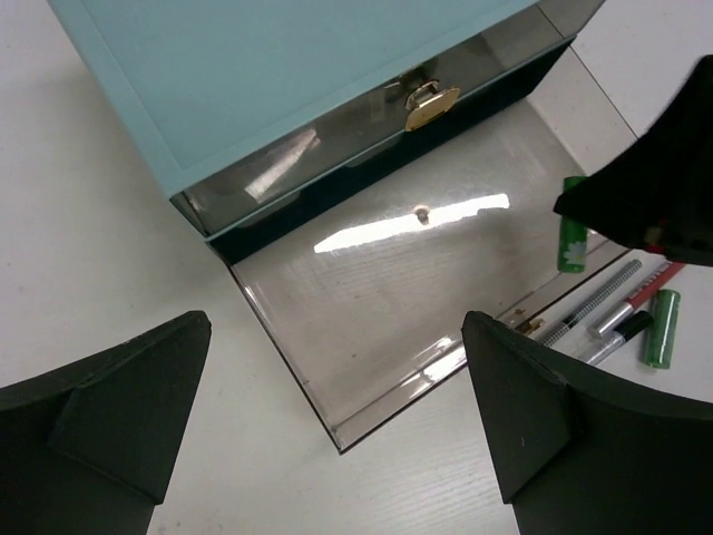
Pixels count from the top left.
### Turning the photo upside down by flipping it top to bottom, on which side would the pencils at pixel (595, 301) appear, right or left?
right

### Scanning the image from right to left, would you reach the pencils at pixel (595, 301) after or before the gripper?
before

